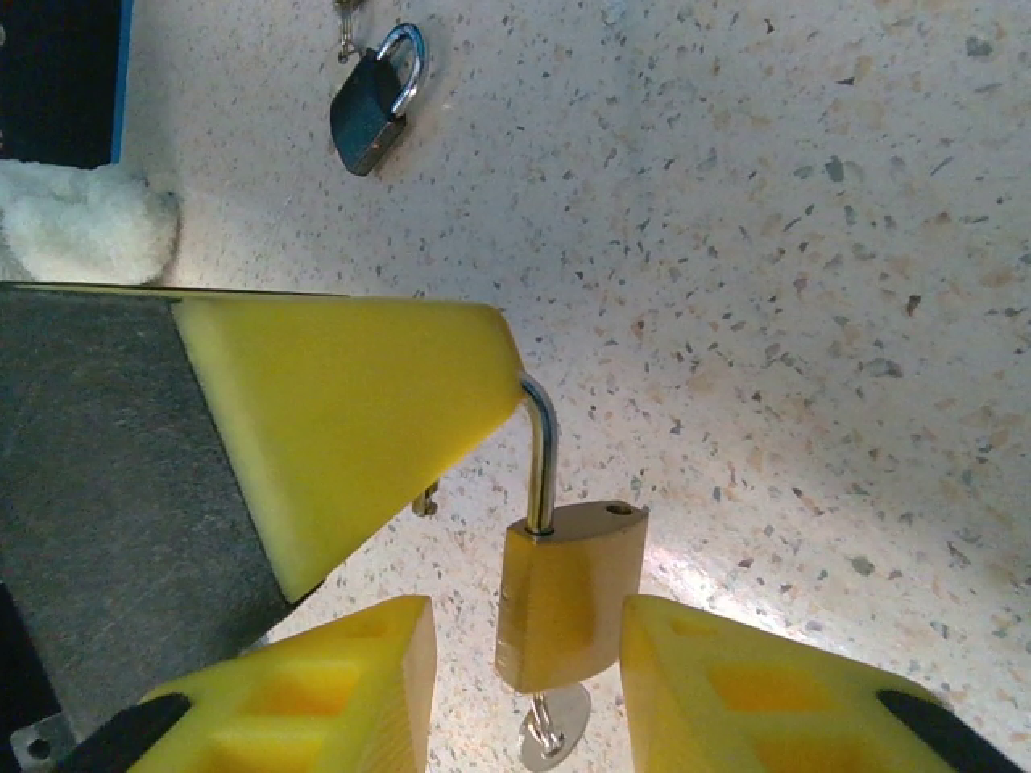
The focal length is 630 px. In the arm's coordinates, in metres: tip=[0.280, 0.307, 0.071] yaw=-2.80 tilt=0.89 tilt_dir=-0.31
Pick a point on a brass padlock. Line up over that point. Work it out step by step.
Brass padlock: pixel (564, 596)
Spot straight below the gripper: (527, 627)
Gap right in the picture ≈ 0.004 m
Gap up in the picture ≈ 0.005 m
Picture right, in the arm's axes = (cos(yaw), sin(yaw)) = (cos(-2.80), sin(-2.80)) = (-0.942, -0.335)
Picture up, in the arm's axes = (-sin(yaw), cos(yaw)) = (0.335, -0.942)
Move = gap right * picture right + gap up * picture up = 0.004 * (-0.942, -0.335) + 0.005 * (0.335, -0.942) = (-0.002, -0.006) m
Target = tip + move = (0.280, 0.307) + (-0.002, -0.006) = (0.278, 0.301) m
Distance to move = sqrt((-0.002)^2 + (-0.006)^2) = 0.006 m
Lined up before the move (within 0.02 m)? 0.006 < 0.02, so yes
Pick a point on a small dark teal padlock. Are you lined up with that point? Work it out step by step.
Small dark teal padlock: pixel (379, 100)
Spot straight below the gripper: (527, 627)
Gap right in the picture ≈ -0.110 m
Gap up in the picture ≈ 0.136 m
Picture right, in the arm's axes = (cos(yaw), sin(yaw)) = (cos(-2.80), sin(-2.80)) = (-0.942, -0.335)
Picture up, in the arm's axes = (-sin(yaw), cos(yaw)) = (0.335, -0.942)
Move = gap right * picture right + gap up * picture up = -0.110 * (-0.942, -0.335) + 0.136 * (0.335, -0.942) = (0.149, -0.091) m
Target = tip + move = (0.280, 0.307) + (0.149, -0.091) = (0.429, 0.216) m
Distance to move = sqrt(0.149^2 + (-0.091)^2) = 0.175 m
Lined up (within 0.02 m)? 0.175 >= 0.02, so no
